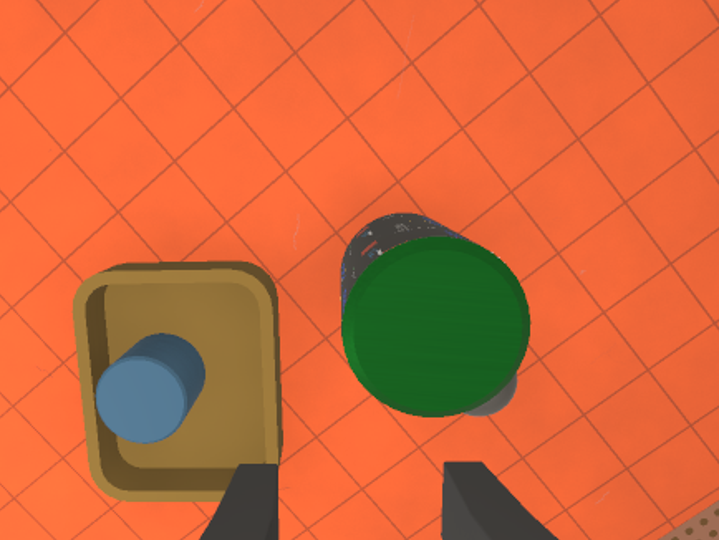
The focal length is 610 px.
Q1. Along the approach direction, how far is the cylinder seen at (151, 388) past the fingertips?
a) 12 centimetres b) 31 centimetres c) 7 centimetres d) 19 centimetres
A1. d) 19 centimetres

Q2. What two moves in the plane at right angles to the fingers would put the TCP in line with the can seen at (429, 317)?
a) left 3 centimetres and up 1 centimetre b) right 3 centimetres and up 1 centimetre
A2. b) right 3 centimetres and up 1 centimetre

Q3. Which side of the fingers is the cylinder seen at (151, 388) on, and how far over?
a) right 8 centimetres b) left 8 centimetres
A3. b) left 8 centimetres

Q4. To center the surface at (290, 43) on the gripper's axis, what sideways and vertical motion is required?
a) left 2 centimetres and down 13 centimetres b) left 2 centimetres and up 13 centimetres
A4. b) left 2 centimetres and up 13 centimetres

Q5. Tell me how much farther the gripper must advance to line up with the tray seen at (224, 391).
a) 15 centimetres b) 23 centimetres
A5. b) 23 centimetres

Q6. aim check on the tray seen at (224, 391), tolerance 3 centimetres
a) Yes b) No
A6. b) No

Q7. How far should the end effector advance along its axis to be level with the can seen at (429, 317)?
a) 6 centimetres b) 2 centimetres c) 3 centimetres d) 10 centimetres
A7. d) 10 centimetres

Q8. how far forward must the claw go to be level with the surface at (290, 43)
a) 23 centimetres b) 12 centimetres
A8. a) 23 centimetres

